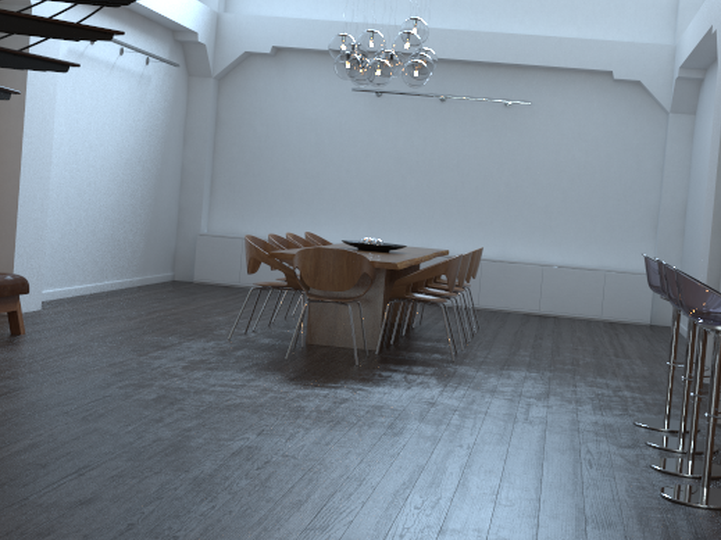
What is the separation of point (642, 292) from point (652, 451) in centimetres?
827

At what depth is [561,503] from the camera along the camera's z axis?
5.11 meters

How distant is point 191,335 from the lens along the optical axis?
996 centimetres

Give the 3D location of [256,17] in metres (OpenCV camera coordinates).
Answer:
(-1.27, -3.11, 15.24)

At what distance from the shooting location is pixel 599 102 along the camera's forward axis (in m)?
14.9

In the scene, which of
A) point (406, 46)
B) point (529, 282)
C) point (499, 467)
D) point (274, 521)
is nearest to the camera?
point (274, 521)

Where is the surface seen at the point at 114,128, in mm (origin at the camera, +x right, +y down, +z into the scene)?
(-2572, -1488, 13105)

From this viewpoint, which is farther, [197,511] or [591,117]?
[591,117]

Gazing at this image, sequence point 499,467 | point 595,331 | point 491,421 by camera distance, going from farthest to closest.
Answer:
point 595,331
point 491,421
point 499,467

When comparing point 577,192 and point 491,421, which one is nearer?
point 491,421

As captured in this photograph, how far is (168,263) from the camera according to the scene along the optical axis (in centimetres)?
1531

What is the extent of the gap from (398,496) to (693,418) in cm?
177

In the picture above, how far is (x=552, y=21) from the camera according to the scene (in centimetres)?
1494

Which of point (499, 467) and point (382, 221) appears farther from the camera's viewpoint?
point (382, 221)

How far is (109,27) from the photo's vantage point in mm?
12693

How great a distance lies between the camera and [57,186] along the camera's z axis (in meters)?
11.8

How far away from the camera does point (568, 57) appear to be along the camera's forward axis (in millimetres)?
14633

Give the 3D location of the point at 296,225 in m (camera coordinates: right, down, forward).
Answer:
(-0.80, -0.56, 15.57)

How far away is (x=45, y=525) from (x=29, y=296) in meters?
6.72

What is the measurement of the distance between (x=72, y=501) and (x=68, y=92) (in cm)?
788

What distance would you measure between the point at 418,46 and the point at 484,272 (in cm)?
538

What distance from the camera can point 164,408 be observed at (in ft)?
21.7

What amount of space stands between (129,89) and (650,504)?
31.2ft
